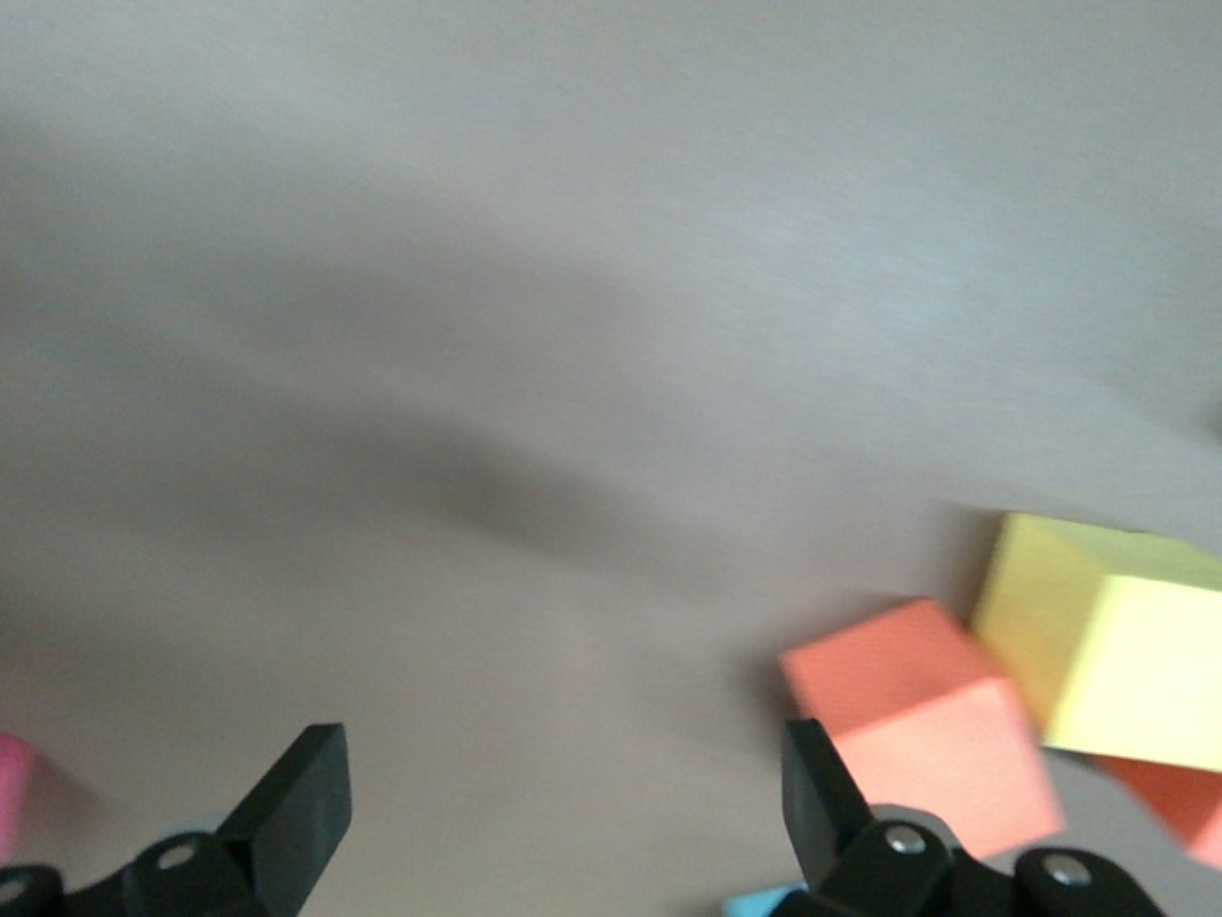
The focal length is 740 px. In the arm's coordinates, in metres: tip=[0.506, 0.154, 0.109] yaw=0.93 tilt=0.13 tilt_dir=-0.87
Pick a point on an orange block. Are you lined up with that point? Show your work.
Orange block: pixel (928, 723)
Spot straight below the gripper: (591, 549)
Gap right in the picture: about 0.109 m
Gap up in the picture: about -0.041 m
Picture right, in the arm's axes = (cos(yaw), sin(yaw)) = (cos(0.93), sin(0.93)) = (0.598, 0.802)
Picture up, in the arm's axes = (-sin(yaw), cos(yaw)) = (-0.802, 0.598)
Move = gap right * picture right + gap up * picture up = 0.109 * (0.598, 0.802) + (-0.041) * (-0.802, 0.598) = (0.098, 0.063) m
Goal = tip + move = (0.506, 0.154) + (0.098, 0.063) = (0.604, 0.217) m
Distance to move = sqrt(0.098^2 + 0.063^2) = 0.117 m
Lined up (within 0.02 m)? 0.117 >= 0.02, so no
